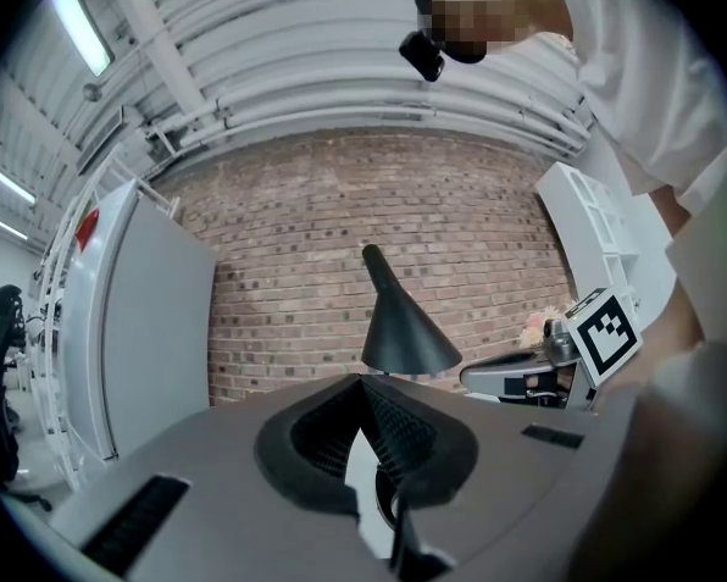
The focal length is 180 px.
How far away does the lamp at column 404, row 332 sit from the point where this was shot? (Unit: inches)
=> 9.3 in, roughly.
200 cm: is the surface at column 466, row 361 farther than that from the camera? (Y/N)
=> N.
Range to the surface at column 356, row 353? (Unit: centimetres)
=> The depth is 76.5 cm.
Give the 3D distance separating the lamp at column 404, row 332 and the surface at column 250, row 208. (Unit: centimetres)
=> Just about 114.3 cm.
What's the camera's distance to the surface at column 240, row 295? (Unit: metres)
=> 0.810 m, roughly.
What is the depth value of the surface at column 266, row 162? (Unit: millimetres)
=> Maybe 1019 mm.
